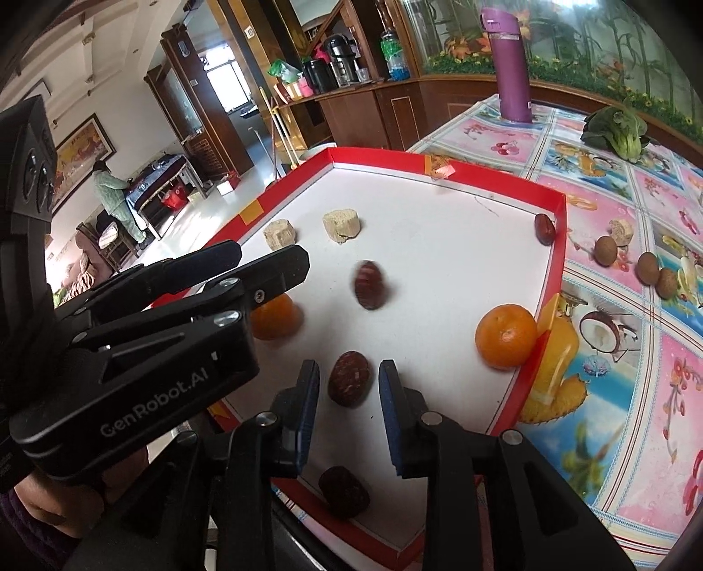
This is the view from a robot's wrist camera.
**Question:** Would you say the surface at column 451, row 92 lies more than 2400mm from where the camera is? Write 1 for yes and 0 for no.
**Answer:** 0

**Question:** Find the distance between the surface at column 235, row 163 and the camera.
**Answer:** I'd estimate 300.9cm.

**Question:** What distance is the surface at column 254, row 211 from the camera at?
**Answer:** The surface at column 254, row 211 sits about 25.3cm away.

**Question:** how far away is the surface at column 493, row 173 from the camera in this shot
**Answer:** About 19.1cm from the camera.

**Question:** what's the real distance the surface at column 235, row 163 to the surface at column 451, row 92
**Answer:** Looks like 293.7cm.

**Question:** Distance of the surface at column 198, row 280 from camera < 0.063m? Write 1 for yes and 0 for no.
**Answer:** 0

